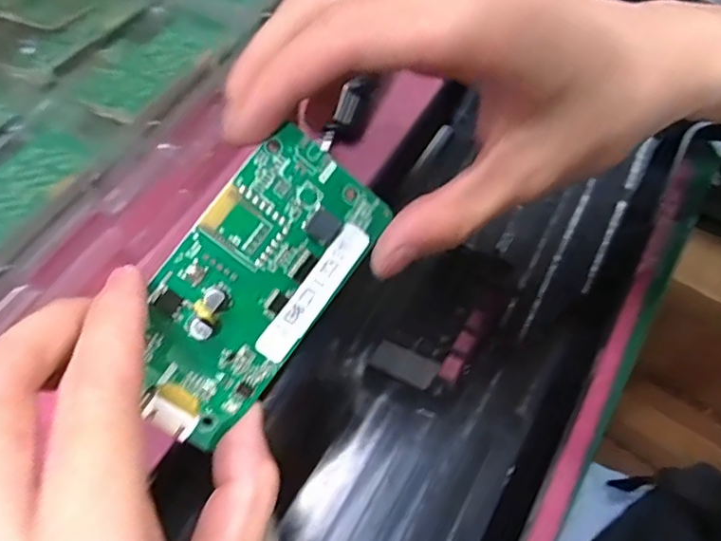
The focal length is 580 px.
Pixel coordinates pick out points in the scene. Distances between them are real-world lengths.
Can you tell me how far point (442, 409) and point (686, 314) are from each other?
47.8 centimetres

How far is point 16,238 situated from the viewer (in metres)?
0.282

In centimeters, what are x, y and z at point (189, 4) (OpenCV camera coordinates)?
(-11.1, -17.2, 37.5)

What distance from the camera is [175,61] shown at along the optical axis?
35.0 centimetres

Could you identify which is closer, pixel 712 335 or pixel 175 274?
pixel 175 274

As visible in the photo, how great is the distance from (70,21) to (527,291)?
1.081 ft

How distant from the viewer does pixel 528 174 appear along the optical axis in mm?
181

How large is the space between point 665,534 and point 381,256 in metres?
0.329

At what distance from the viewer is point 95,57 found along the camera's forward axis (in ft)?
1.162

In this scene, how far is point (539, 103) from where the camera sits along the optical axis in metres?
0.169

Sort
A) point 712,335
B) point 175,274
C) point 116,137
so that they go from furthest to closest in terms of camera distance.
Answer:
point 712,335, point 116,137, point 175,274

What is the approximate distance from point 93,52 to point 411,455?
301mm

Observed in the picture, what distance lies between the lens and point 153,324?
0.169 metres

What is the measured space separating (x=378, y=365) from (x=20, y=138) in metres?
0.232

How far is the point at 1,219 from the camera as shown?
0.289 meters

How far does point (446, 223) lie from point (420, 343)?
123 mm

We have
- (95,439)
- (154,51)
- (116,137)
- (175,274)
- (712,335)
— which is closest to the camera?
(95,439)

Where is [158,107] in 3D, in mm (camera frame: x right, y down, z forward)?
(-116, -94, 334)

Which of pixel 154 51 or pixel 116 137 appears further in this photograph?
pixel 154 51

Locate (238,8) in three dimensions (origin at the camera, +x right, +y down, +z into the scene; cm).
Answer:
(-7.8, -16.9, 37.2)

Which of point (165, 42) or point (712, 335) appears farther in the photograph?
point (712, 335)

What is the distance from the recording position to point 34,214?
0.951ft

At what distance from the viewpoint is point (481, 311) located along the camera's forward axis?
0.312 metres
